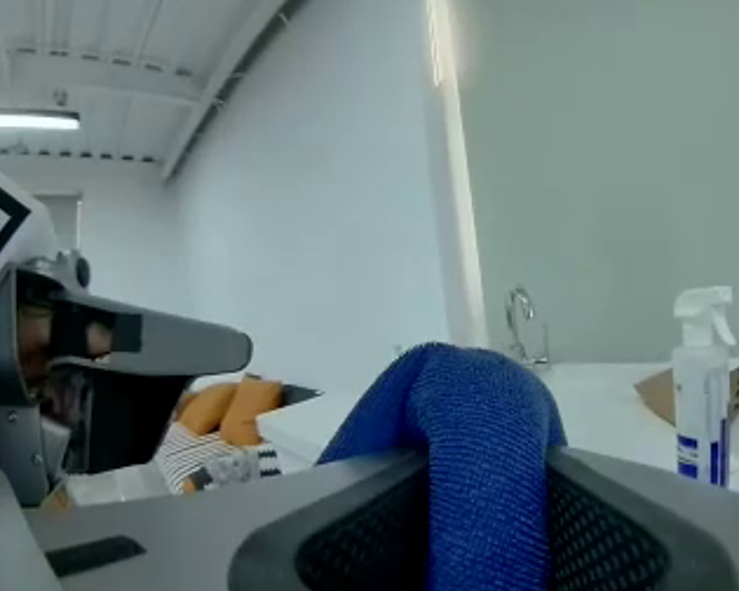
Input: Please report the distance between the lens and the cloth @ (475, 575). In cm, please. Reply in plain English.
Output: Relative to the camera, the cloth @ (475, 575) sits at a depth of 7.5 cm.
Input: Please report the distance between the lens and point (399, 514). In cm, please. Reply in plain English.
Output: Relative to the camera, point (399, 514) sits at a depth of 8.4 cm.
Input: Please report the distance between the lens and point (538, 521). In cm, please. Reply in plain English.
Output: Relative to the camera, point (538, 521) sits at a depth of 7.7 cm.
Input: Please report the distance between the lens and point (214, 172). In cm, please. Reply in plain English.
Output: Relative to the camera, point (214, 172) sits at a depth of 285.4 cm.
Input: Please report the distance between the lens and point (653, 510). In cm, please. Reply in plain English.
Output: Relative to the camera, point (653, 510) sits at a depth of 5.1 cm.
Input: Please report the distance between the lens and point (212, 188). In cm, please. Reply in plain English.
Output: Relative to the camera, point (212, 188) sits at a depth of 290.5 cm.
